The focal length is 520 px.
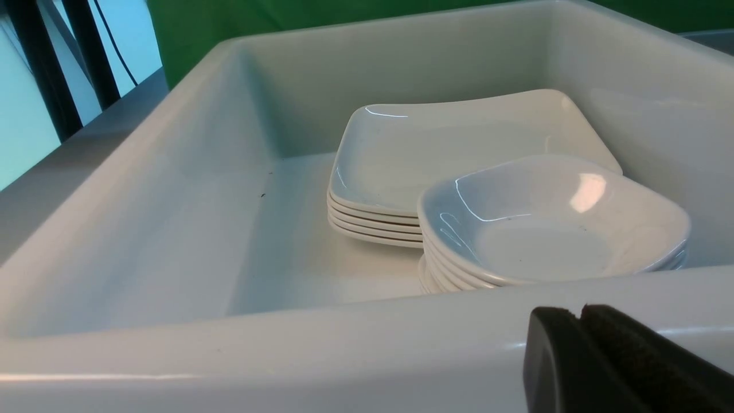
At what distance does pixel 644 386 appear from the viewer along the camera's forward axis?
0.283 ft

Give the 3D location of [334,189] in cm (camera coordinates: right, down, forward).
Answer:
(-2.9, -2.0, 43.7)

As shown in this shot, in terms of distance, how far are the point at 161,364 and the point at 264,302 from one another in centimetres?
23.9

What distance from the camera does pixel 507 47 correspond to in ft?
1.913

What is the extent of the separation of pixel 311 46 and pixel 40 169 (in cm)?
40.0

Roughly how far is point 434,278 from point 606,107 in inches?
11.56

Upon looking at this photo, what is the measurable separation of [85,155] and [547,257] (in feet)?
2.138

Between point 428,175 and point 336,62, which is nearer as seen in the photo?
point 428,175

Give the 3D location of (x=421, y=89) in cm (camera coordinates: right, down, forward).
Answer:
(6.1, -14.5, 60.7)

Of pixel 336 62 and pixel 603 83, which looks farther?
pixel 336 62

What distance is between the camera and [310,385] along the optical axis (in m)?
0.148

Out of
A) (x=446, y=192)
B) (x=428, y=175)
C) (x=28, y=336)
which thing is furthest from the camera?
(x=428, y=175)

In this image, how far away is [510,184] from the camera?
1.064 ft

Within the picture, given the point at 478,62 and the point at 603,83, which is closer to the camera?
the point at 603,83

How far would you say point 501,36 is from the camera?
22.74 inches

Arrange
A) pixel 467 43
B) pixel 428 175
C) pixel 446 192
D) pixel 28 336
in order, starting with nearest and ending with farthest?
pixel 28 336
pixel 446 192
pixel 428 175
pixel 467 43

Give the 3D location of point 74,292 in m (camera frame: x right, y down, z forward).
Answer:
(-0.127, 0.035, 0.225)

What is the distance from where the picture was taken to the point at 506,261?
0.284m

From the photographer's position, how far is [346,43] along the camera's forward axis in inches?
22.95

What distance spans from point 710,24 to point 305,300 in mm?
571

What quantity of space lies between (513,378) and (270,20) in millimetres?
556

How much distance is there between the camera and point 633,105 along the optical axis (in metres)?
0.424

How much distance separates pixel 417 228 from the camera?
39.4 cm
